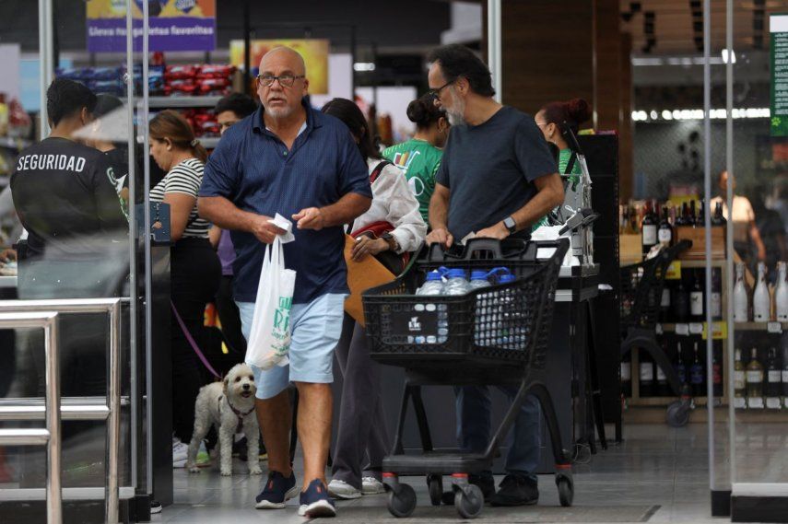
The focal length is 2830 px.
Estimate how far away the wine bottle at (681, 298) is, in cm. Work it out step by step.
Opposite edges: (680, 280), (681, 322)
True size ≈ 26.9 cm
Size in the image = √((681 − 680)² + (322 − 280)²) = 42 px
Distance = focal length × true size ÷ size in the image = 2830 × 26.9 ÷ 42 = 1812.5 cm
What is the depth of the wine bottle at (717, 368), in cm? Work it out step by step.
Opposite edges: (717, 340), (717, 396)
True size ≈ 34.9 cm
Size in the image = 396 − 340 = 56 px
Distance = focal length × true size ÷ size in the image = 2830 × 34.9 ÷ 56 = 1763.7 cm
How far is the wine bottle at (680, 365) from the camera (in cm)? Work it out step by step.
Opposite edges: (678, 340), (683, 384)
True size ≈ 28.5 cm
Size in the image = √((683 − 678)² + (384 − 340)²) = 44 px
Distance = focal length × true size ÷ size in the image = 2830 × 28.5 ÷ 44 = 1833.1 cm
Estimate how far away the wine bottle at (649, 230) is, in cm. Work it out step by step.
Opposite edges: (648, 202), (648, 253)
True size ≈ 33.9 cm
Size in the image = 253 − 202 = 51 px
Distance = focal length × true size ÷ size in the image = 2830 × 33.9 ÷ 51 = 1881.1 cm
